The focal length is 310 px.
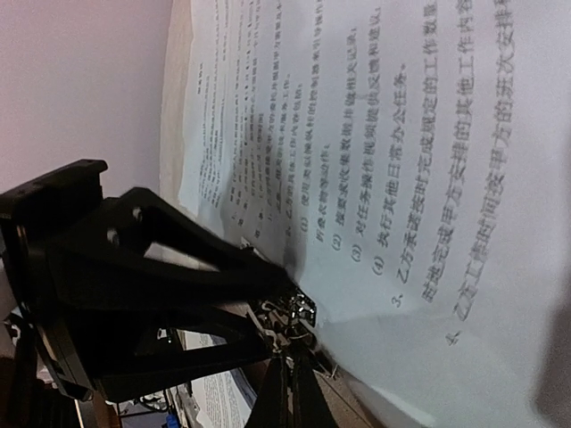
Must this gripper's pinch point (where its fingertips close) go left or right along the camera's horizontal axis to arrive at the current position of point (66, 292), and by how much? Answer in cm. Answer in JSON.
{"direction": "left", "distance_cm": 7.1}

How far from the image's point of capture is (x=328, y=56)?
80mm

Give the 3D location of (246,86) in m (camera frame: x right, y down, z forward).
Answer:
(-0.019, -0.058, 0.132)

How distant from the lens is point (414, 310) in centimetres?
6.3

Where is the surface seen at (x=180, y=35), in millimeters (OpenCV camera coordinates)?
(-112, -187, 269)

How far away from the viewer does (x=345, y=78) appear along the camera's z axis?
76mm

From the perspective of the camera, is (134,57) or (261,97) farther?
(134,57)

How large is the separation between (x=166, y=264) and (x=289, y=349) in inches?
1.98

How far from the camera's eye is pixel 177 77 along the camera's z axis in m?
0.285

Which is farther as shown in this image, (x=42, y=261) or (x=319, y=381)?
(x=319, y=381)

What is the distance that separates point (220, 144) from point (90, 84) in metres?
0.521

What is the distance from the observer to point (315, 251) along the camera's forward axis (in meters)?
0.096

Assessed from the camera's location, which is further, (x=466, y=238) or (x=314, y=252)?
(x=314, y=252)

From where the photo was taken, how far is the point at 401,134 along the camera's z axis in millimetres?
63

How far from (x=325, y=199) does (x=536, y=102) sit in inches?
2.48

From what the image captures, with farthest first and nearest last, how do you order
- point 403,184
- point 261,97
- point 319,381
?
point 261,97 → point 319,381 → point 403,184

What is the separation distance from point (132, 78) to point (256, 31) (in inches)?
21.12

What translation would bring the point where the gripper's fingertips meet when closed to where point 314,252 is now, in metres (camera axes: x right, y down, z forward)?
(0.008, -0.040, 0.003)

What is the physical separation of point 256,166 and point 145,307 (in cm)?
7.2

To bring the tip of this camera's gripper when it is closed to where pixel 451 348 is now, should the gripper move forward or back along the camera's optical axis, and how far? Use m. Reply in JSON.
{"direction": "back", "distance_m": 0.039}

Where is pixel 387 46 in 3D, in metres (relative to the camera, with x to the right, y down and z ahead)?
(0.024, -0.039, 0.062)

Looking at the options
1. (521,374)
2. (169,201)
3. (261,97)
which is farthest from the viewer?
(169,201)

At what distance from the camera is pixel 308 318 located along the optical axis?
0.098 metres

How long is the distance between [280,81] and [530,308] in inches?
4.05

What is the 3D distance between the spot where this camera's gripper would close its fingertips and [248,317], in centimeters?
4.3

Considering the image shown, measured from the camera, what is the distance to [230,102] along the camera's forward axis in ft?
0.490

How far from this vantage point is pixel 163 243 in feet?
0.406
